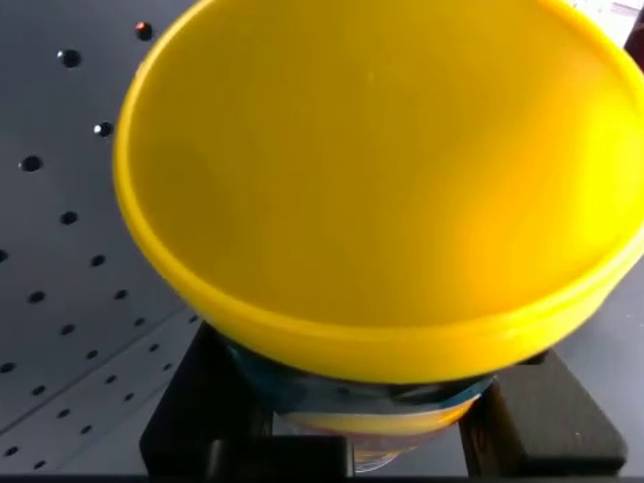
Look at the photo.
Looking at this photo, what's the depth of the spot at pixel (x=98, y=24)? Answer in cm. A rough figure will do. 16 cm
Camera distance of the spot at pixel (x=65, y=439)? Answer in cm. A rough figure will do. 23 cm
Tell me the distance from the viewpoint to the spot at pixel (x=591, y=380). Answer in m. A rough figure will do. 0.24 m
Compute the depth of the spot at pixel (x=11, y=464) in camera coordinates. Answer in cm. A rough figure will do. 22 cm
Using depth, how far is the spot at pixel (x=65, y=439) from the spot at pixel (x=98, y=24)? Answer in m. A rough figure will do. 0.21 m
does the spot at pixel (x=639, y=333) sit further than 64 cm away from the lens Nope
